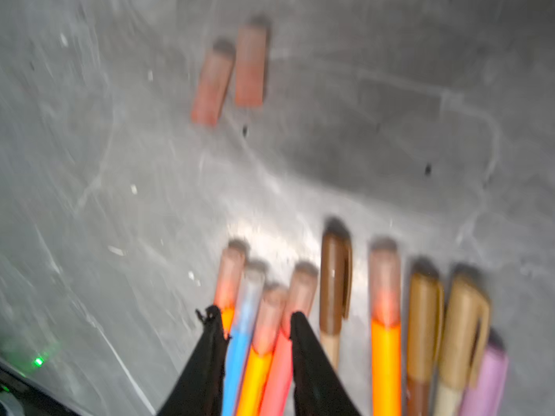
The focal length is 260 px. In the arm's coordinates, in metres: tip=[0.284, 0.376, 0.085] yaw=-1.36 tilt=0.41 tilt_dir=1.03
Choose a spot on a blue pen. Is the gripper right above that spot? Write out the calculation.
Blue pen: at (241, 338)
Where the gripper would land: (251, 327)
Gap right in the image ≈ -0.027 m
Gap up in the image ≈ -0.065 m
Image right, in the arm's axes = (cos(yaw), sin(yaw)) = (cos(-1.36), sin(-1.36)) = (0.209, -0.978)
Image up, in the arm's axes = (-sin(yaw), cos(yaw)) = (0.978, 0.209)
Move = gap right · image right + gap up · image up = -0.027 · (0.209, -0.978) + (-0.065) · (0.978, 0.209) = (-0.069, 0.013) m
Target = tip + move = (0.284, 0.376) + (-0.069, 0.013) = (0.215, 0.389) m
Length of the move = √((-0.069)² + 0.013²) = 0.070 m
Lined up (within 0.02 m)? 0.070 ≥ 0.02, so no
